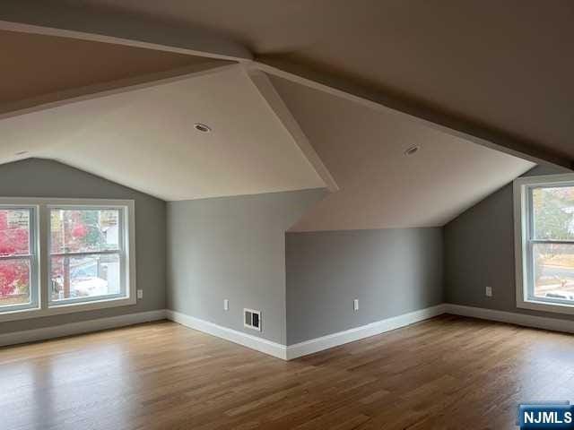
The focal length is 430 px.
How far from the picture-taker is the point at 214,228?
5.53 meters

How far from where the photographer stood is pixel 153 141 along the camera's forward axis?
4105mm

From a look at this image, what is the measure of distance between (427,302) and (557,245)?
1.83m

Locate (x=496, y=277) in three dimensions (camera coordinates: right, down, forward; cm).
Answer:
(291, 87, 598)

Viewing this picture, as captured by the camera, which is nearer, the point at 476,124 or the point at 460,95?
the point at 460,95

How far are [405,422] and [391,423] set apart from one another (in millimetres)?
105

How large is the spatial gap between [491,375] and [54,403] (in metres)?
3.73

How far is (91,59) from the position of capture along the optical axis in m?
1.79

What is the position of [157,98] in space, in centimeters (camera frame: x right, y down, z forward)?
(-94, -84, 312)

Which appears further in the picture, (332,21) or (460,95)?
(460,95)

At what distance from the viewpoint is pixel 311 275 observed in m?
4.69

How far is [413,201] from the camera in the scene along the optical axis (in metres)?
5.02

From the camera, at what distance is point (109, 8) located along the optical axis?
57.0 inches

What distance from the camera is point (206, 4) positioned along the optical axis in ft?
4.98

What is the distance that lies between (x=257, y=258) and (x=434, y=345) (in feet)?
7.28

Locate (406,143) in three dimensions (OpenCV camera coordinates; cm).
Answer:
(102, -61, 367)

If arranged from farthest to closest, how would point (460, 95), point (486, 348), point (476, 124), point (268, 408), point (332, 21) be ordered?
point (486, 348)
point (268, 408)
point (476, 124)
point (460, 95)
point (332, 21)

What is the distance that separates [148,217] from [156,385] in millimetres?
3139

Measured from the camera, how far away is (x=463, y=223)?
6.34 meters

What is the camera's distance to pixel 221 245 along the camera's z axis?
541 centimetres

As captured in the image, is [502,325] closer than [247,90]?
No

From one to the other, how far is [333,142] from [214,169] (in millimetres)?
1584

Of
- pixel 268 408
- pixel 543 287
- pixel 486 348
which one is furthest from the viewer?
pixel 543 287
